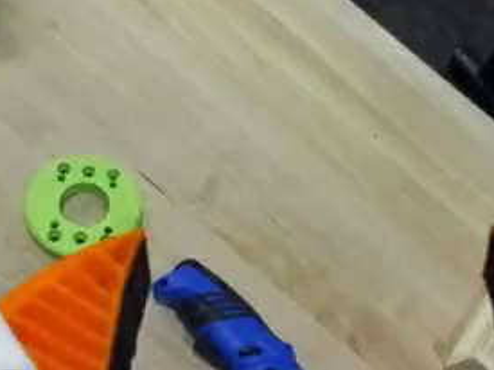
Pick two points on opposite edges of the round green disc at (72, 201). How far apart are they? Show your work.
Real size ≈ 8.6 cm
Opposite edges: (26, 220), (132, 179)
Size in the image = √((132 - 26)² + (220 - 179)²) = 114 px
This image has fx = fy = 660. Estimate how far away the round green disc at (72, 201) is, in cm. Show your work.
Depth = focal length · real size / size in the image = 660 · 8.6 / 114 = 49.8 cm
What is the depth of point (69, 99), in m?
0.574
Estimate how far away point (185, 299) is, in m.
0.508
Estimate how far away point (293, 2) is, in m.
0.697
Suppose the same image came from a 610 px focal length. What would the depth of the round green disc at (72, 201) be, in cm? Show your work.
Depth = focal length · real size / size in the image = 610 · 8.6 / 114 = 46.0 cm
